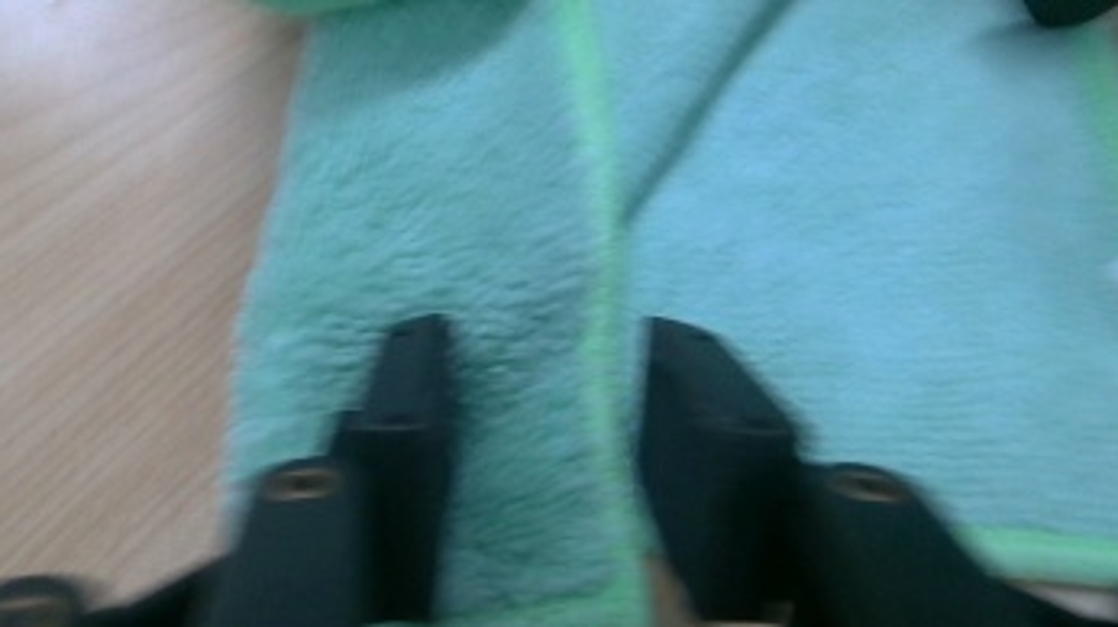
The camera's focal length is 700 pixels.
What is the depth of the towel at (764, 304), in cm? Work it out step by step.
Physical span ~ 15.5 cm
Edge pixels: (239, 349), (1105, 276)
Span in pixels = sqrt((1105 - 239)**2 + (349 - 276)**2) = 869 px
Depth = focal length * physical span / span in pixels = 700 * 15.5 / 869 = 12.5 cm
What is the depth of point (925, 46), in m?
0.147
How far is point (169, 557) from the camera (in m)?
0.110
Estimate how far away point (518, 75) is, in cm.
13.4
